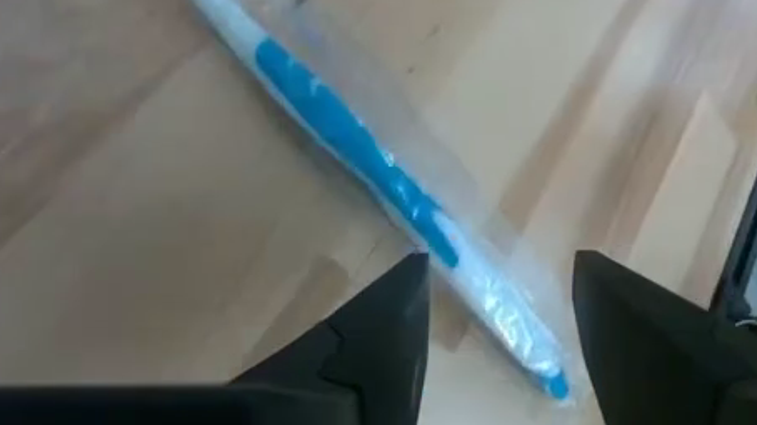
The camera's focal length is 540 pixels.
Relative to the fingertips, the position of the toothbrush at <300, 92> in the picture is higher.
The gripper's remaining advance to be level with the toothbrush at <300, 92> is 6 millimeters.
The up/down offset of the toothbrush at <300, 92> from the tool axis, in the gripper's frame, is 35 millimeters up.
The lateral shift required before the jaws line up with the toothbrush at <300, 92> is 40 millimeters left.
